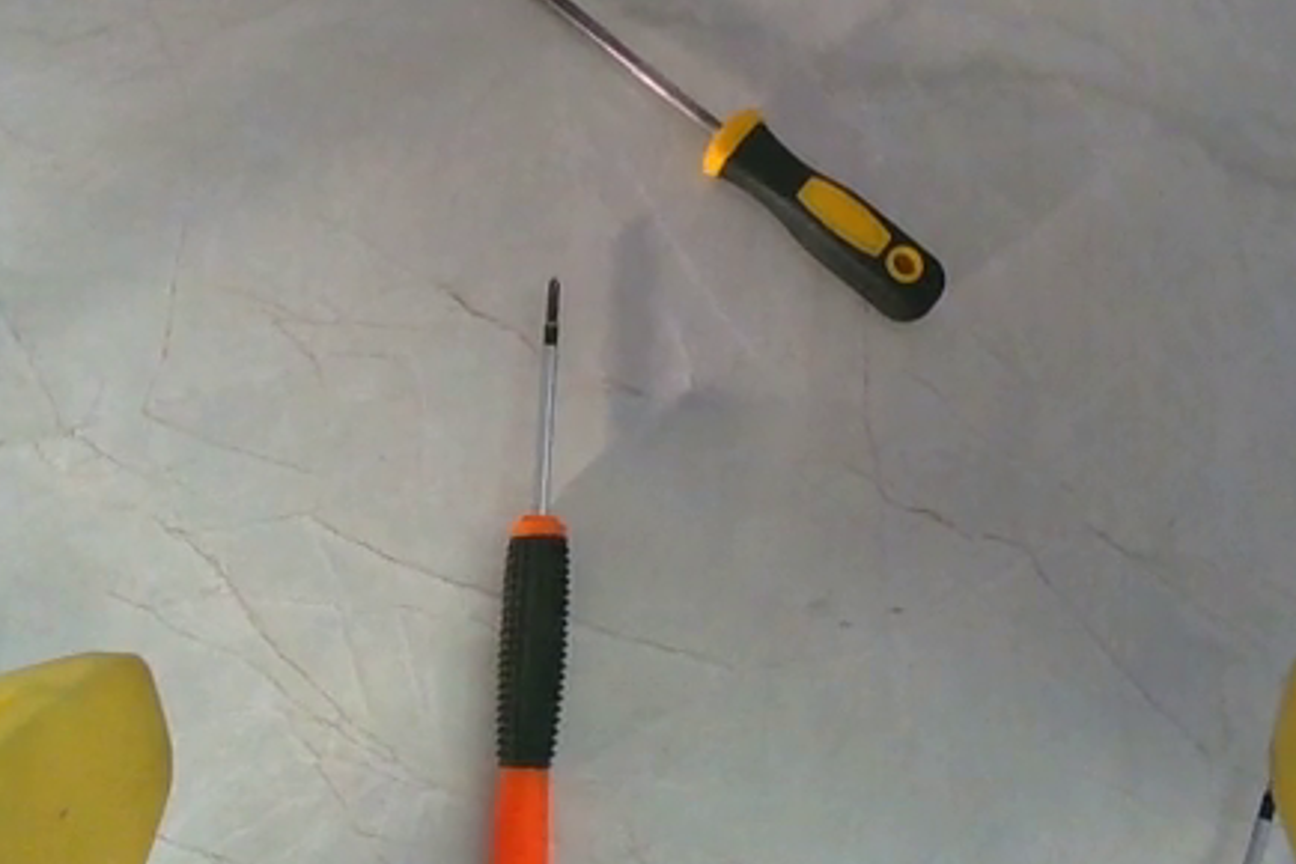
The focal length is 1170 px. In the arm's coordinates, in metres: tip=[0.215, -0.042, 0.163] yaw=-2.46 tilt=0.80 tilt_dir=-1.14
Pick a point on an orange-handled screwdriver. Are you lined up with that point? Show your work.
Orange-handled screwdriver: pixel (519, 755)
Going straight down, the gripper lands at: (537, 690)
Offset right in the image ≈ -0.002 m
Offset up in the image ≈ -0.011 m
Image right, in the arm's axes = (cos(yaw), sin(yaw)) = (cos(-2.46), sin(-2.46)) = (-0.777, -0.630)
Image up, in the arm's axes = (-sin(yaw), cos(yaw)) = (0.630, -0.777)
Move = offset right · image right + offset up · image up = -0.002 · (-0.777, -0.630) + (-0.011) · (0.630, -0.777) = (-0.005, 0.010) m
Target = tip + move = (0.215, -0.042) + (-0.005, 0.010) = (0.210, -0.032) m
Distance to move = √((-0.005)² + 0.010²) = 0.011 m
Lined up (within 0.02 m)? 0.011 < 0.02, so yes
